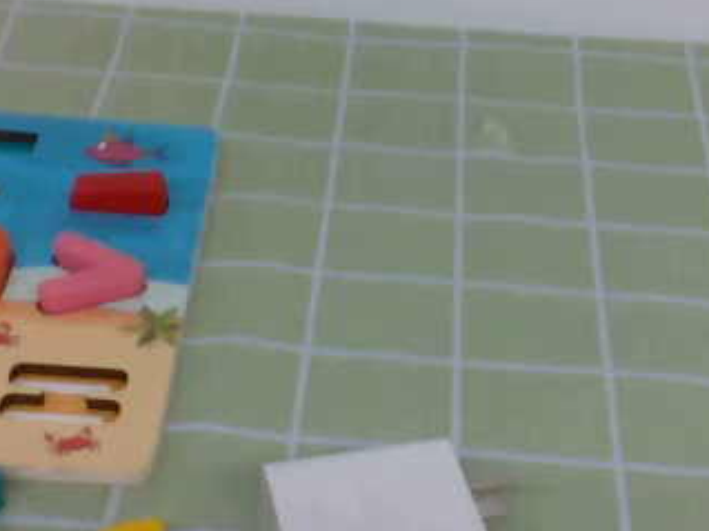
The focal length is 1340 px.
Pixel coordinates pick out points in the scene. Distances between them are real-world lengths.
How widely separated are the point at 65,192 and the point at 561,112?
0.208 meters

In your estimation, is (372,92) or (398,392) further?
(372,92)

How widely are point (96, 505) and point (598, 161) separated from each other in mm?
256

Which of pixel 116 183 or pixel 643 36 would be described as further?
pixel 643 36

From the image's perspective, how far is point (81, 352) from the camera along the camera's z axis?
42.0 cm

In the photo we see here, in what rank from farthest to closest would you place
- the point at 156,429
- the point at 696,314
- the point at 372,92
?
the point at 372,92 → the point at 696,314 → the point at 156,429

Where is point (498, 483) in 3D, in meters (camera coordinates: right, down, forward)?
(0.043, 0.064, 0.393)

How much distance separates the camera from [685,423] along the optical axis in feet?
1.389

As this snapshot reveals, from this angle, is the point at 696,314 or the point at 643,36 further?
the point at 643,36

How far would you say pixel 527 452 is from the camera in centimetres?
40.9

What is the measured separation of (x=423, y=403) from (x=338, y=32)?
233 millimetres

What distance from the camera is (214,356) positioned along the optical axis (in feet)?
1.417

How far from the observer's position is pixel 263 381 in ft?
1.395

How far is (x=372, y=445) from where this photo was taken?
40.6 centimetres

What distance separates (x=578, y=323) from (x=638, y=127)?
13.0cm

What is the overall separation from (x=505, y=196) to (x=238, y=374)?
143 mm

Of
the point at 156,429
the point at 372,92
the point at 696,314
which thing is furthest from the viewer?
the point at 372,92

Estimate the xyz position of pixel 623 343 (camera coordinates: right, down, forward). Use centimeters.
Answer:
(9.0, 2.6, 45.1)

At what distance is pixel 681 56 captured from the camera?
1.974 feet

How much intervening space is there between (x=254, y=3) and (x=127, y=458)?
0.282m

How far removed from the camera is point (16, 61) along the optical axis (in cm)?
56.5

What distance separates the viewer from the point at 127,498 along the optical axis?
0.381 m

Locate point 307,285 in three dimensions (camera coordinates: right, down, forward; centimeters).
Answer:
(-1.6, 0.7, 46.4)
